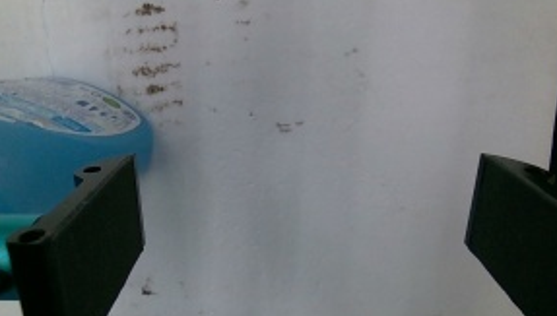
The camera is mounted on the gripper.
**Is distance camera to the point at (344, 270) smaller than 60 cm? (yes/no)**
Yes

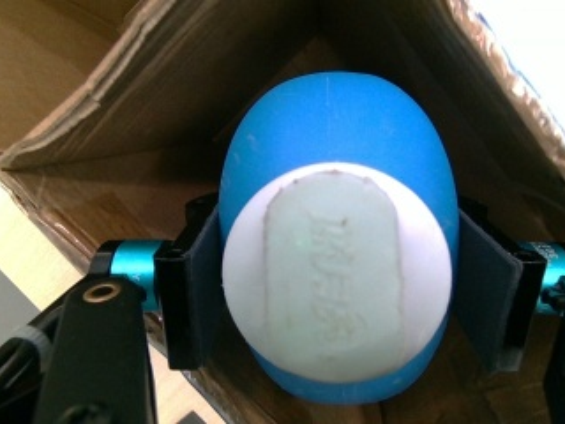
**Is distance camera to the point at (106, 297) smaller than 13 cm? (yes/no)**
Yes

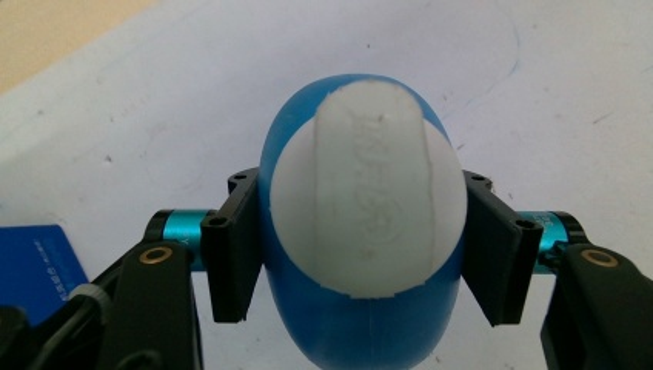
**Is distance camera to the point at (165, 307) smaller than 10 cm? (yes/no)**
Yes

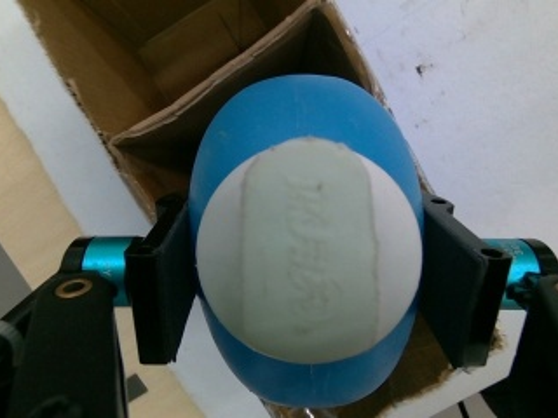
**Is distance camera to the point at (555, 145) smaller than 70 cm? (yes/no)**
Yes

